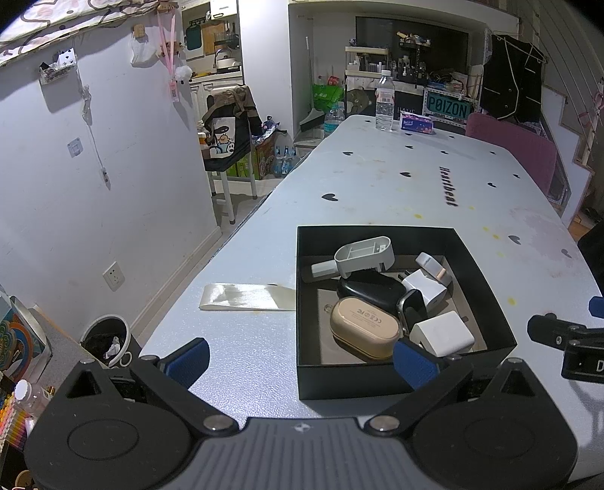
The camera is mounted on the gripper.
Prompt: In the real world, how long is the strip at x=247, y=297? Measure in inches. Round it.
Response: 4 inches.

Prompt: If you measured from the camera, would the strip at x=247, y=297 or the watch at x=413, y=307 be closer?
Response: The watch.

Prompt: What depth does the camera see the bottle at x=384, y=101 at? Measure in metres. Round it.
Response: 0.78 metres.

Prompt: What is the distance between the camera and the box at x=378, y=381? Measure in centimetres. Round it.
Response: 21 centimetres.

